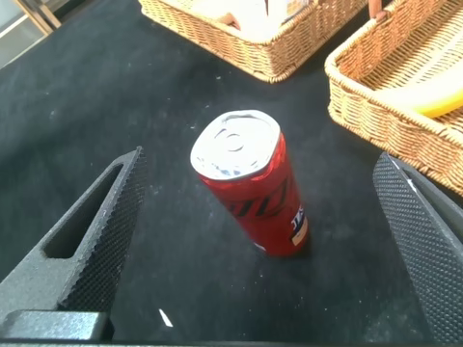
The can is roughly 5.3 centimeters across.
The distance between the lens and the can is 18.7 centimeters.
